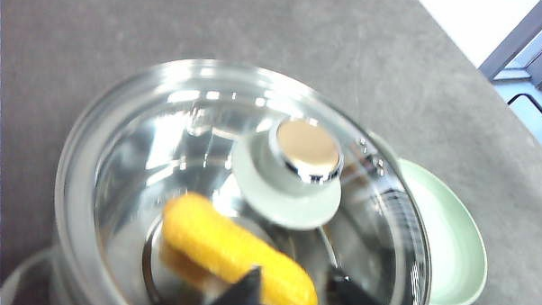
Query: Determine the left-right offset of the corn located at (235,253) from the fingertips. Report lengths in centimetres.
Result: 4.2 centimetres to the left
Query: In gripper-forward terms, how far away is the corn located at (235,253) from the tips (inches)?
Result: Approx. 5.7 inches
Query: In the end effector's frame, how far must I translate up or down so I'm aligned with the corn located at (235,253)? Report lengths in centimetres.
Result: 6.8 centimetres down
